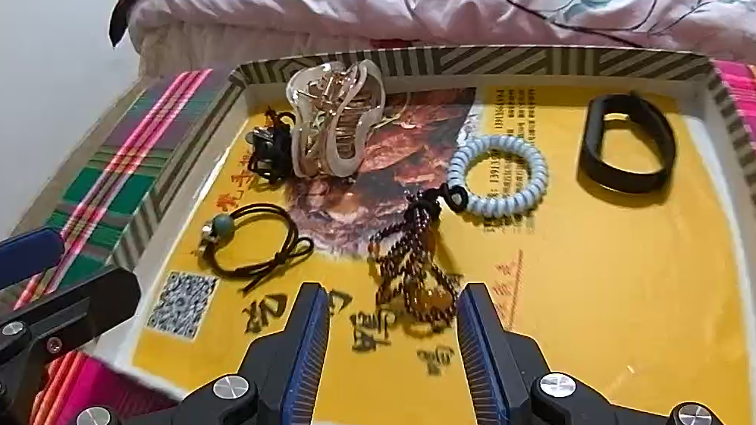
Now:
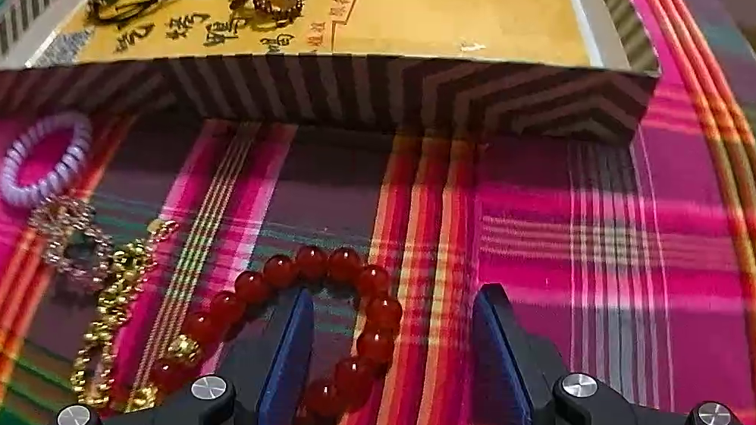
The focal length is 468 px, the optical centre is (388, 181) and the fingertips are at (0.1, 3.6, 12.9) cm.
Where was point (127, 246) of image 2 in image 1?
out of view
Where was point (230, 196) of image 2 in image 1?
out of view
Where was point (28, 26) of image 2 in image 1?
[135, 264]
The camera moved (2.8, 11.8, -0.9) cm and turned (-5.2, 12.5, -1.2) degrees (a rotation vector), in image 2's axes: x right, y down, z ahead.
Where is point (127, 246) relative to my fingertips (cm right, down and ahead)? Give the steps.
Match in image 1: out of view, so can't triangulate
Estimated depth ≈ 13.7 cm
Right of the camera ≈ -8.7 cm
Down from the camera ≈ 2.2 cm
Offset = (right, down, depth) - fingertips = (-8.7, 2.2, 13.7) - (0.1, 3.6, 12.9) = (-8.8, -1.4, 0.8) cm
Is that point where the fingertips would close? no
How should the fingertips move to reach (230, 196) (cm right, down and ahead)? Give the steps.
Match in image 1: out of view, so can't triangulate
Estimated depth ≈ 15.3 cm
Right of the camera ≈ -5.4 cm
Down from the camera ≈ 0.5 cm
Offset = (right, down, depth) - fingertips = (-5.4, 0.5, 15.3) - (0.1, 3.6, 12.9) = (-5.5, -3.1, 2.4) cm
Is that point where the fingertips would close? no
